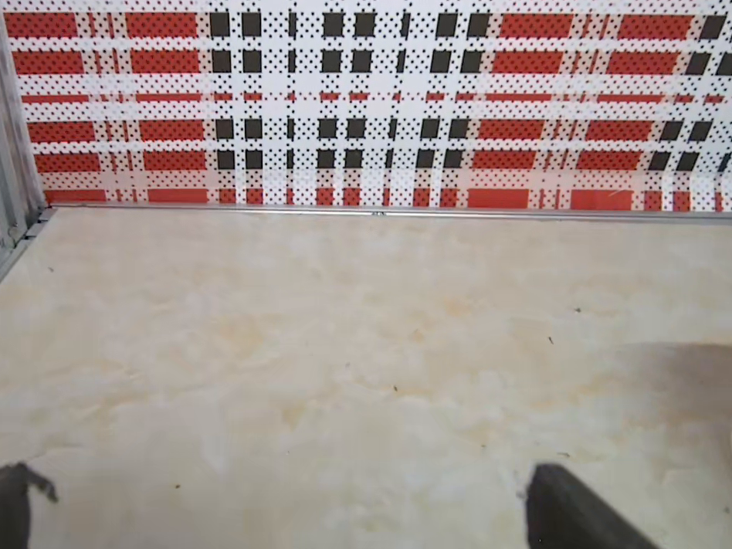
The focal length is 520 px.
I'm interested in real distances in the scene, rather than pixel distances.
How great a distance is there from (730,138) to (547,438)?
0.439 meters

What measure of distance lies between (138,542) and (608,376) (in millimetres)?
311

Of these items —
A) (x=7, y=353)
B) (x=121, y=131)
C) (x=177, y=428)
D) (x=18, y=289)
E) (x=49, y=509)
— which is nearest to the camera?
(x=49, y=509)

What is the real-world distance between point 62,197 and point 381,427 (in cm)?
42.1

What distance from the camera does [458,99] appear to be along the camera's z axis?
1.754ft

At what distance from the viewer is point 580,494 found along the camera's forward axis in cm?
9.5

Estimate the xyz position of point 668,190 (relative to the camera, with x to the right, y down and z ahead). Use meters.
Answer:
(0.324, -0.092, 0.631)

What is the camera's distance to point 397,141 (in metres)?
0.553

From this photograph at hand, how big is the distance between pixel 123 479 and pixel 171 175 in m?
0.330

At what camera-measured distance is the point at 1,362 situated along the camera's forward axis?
32.6 cm

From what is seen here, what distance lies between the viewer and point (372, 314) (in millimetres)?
415

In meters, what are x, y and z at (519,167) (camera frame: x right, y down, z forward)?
(0.161, -0.112, 0.592)

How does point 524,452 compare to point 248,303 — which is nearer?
point 524,452

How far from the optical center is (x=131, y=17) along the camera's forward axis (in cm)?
43.1

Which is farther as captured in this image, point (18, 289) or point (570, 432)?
point (18, 289)

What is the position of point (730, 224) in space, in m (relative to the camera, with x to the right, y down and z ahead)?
(0.350, -0.052, 0.581)

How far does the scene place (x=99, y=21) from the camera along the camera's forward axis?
42.8cm

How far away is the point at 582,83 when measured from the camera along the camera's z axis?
1.800 ft

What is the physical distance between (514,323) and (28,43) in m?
0.486

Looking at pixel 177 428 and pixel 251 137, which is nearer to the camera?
pixel 177 428

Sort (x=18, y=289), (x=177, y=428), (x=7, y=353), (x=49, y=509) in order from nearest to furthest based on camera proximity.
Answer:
(x=49, y=509)
(x=177, y=428)
(x=7, y=353)
(x=18, y=289)

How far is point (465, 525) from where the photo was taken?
0.971 ft

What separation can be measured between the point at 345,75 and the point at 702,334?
34.9 cm
